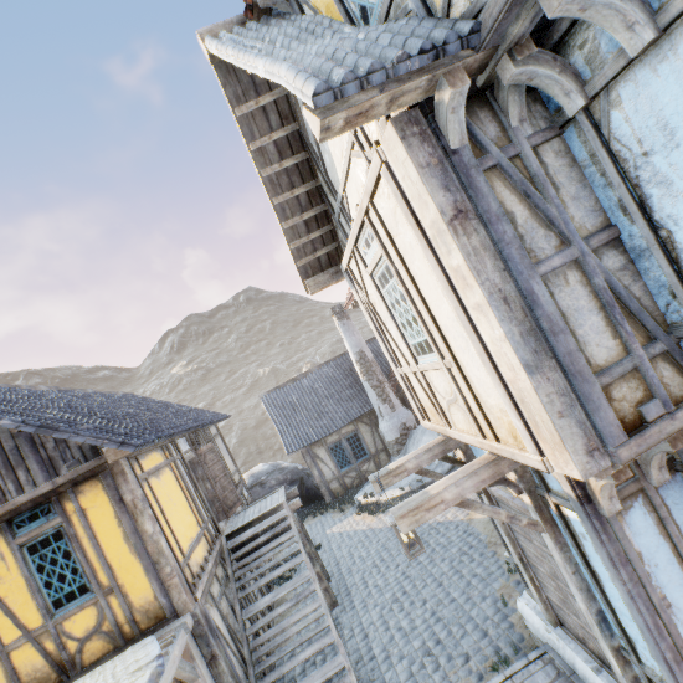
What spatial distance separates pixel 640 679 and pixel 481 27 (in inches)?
236

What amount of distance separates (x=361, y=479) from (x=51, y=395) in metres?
12.9

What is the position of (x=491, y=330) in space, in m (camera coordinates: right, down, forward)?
(1.15, -0.08, 3.05)

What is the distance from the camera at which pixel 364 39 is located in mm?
3042

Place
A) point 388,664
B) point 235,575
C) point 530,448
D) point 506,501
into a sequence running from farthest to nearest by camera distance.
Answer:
1. point 235,575
2. point 388,664
3. point 506,501
4. point 530,448

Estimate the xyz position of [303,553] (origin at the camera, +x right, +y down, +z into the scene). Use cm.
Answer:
(-87, 487, 911)

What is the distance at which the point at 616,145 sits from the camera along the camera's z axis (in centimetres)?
273

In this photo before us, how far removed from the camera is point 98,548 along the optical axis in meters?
6.66

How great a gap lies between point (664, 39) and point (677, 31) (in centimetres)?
7

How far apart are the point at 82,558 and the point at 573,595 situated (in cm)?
727

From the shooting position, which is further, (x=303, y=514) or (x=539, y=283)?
(x=303, y=514)

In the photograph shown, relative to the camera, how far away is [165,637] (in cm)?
616

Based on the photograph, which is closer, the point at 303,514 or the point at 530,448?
the point at 530,448

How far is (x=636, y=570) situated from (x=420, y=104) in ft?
13.6

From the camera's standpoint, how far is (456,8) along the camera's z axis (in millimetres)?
2698

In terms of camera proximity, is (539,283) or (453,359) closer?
(539,283)

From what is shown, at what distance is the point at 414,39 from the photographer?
255cm

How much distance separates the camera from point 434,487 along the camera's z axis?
409 cm

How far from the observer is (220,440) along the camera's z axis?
17.3 metres

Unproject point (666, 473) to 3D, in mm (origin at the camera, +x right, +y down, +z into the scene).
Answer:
(2750, 1122, 3332)

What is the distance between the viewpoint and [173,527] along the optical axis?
7733 millimetres

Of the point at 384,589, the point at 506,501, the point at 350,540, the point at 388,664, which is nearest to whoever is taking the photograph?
the point at 506,501

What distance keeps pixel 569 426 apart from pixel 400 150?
2.40 m
